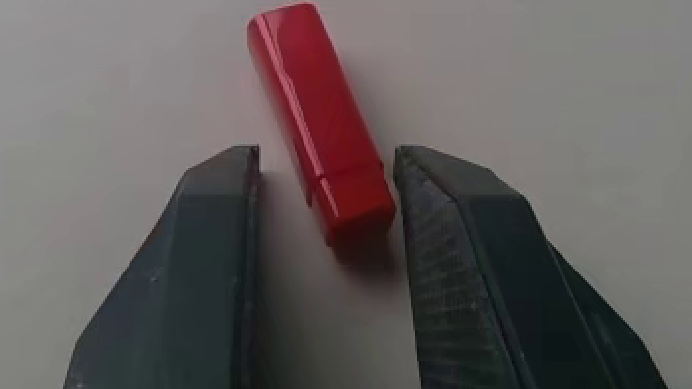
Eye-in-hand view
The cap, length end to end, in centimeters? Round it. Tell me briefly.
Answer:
About 3 cm, I think.
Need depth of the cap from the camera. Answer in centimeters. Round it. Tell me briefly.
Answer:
It's roughly 10 cm from the lens.
